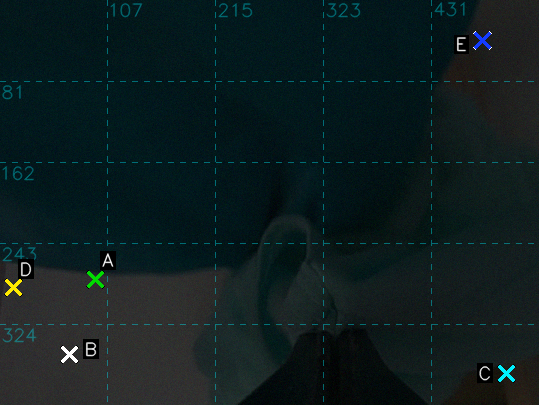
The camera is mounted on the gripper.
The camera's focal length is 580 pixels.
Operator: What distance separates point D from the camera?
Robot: about 32.5 inches
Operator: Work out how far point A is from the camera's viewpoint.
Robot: about 28.3 inches
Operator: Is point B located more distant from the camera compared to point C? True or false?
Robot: true
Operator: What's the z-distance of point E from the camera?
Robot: about 18.8 inches
